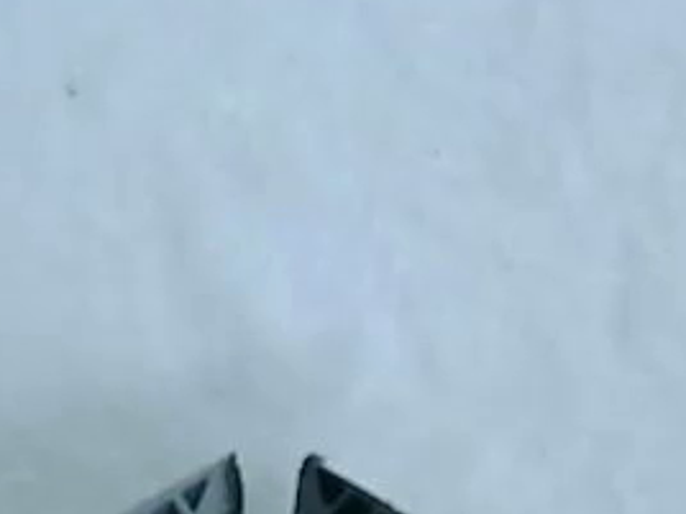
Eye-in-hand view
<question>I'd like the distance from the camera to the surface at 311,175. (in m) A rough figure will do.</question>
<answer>Looks like 0.15 meters.</answer>
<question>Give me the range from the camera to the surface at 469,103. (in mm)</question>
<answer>That's 149 millimeters.</answer>
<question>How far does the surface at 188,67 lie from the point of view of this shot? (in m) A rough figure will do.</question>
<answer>It's roughly 0.15 meters from the lens.</answer>
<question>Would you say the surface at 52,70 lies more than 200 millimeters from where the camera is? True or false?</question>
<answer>False</answer>
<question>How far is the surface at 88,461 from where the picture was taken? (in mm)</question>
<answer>I'd say 144 millimeters.</answer>
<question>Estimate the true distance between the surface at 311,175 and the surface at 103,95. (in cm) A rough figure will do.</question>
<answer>Somewhere around 3 centimeters.</answer>
